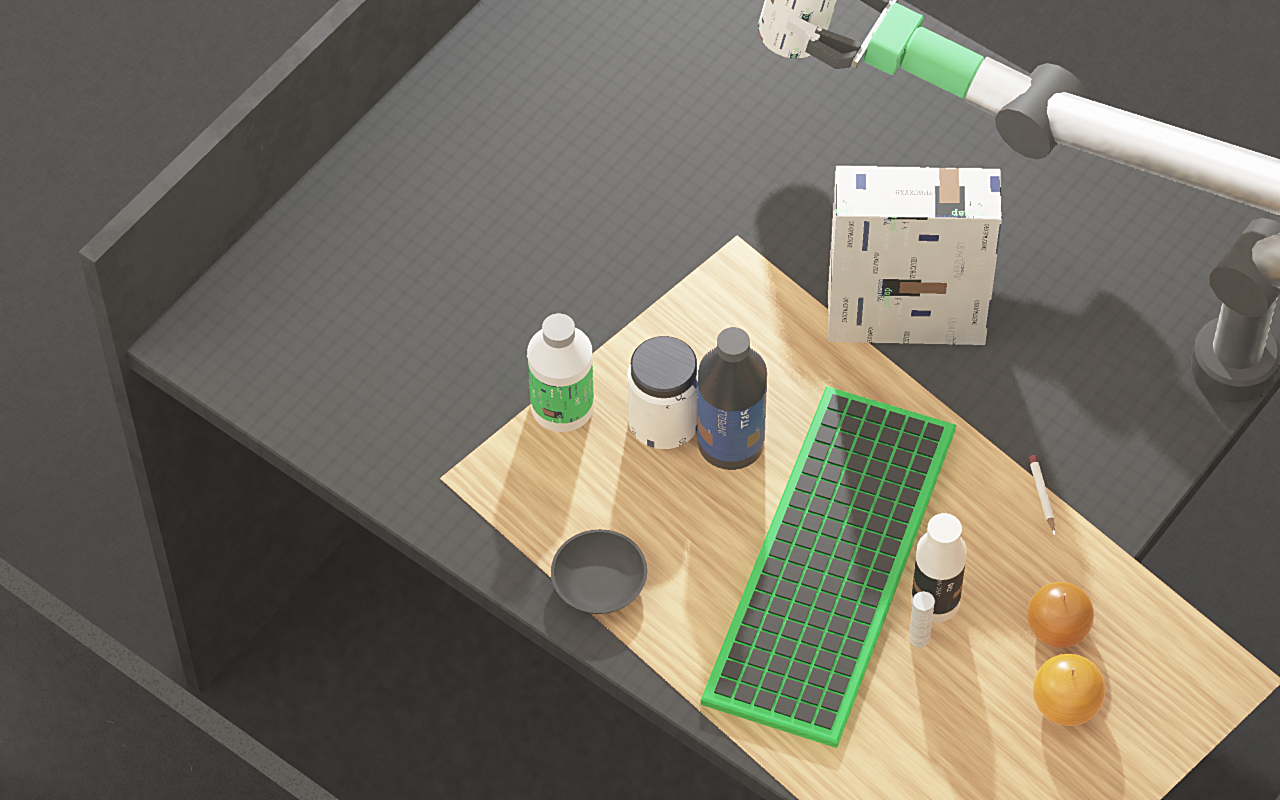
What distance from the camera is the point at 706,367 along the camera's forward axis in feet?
10.49

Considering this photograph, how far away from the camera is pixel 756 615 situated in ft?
10.46

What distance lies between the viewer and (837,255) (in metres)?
3.25

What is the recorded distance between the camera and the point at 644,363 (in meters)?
3.24

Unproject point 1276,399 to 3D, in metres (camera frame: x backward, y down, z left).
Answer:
(-4.146, -0.001, -0.755)

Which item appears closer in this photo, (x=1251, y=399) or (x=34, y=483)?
(x=1251, y=399)

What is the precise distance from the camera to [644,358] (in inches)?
127.51

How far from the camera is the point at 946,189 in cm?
321.1

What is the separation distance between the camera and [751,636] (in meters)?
3.18

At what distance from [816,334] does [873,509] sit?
0.700 ft

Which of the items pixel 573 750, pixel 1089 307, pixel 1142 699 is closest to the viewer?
pixel 1142 699

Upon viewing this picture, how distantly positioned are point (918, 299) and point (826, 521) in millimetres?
235

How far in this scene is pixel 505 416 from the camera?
3.33m

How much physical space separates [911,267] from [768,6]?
11.84 inches

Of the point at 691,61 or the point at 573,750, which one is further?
the point at 573,750

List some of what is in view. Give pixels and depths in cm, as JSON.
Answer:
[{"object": "keyboard", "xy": [829, 567], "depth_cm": 321.6}, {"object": "cylinder", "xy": [921, 619], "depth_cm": 314.5}]

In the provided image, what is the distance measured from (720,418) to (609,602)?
198 mm

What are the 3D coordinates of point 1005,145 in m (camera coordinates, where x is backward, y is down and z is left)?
(-3.498, -0.255, -0.366)
